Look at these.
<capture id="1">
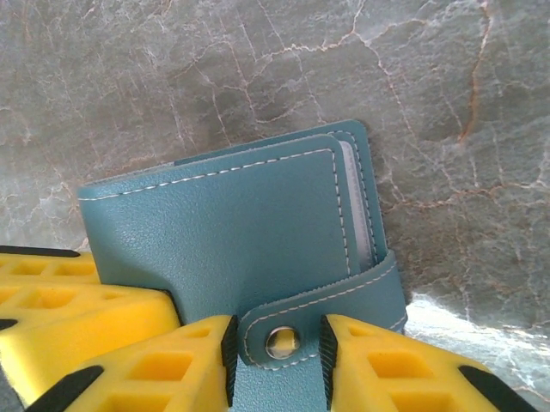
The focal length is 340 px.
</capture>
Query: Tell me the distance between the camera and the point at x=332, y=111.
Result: 10.5 cm.
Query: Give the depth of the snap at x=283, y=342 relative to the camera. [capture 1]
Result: 8.9 cm.
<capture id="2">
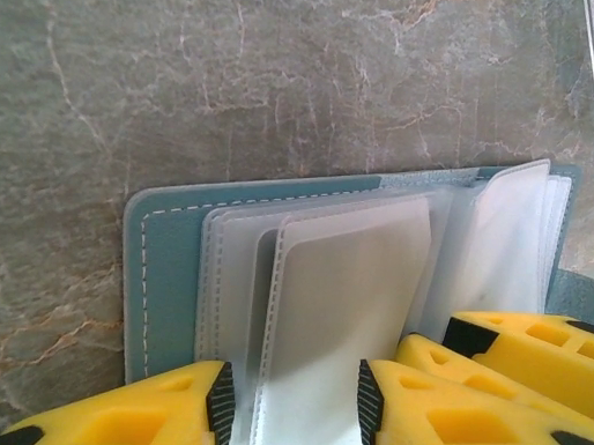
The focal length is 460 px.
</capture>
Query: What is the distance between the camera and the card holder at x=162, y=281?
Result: 8.3 cm.
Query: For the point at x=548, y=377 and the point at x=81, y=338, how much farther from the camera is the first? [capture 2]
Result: 4.3 cm.
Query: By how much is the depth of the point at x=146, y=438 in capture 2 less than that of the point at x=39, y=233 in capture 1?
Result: 13.7 cm.
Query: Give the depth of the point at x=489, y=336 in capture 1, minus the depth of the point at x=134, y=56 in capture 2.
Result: 2.8 cm.
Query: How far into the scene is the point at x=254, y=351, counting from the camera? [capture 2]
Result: 9.4 cm.
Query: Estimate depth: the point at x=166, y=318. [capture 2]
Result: 8.5 cm.
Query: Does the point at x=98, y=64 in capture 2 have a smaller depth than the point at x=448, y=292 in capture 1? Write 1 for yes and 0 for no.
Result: 1
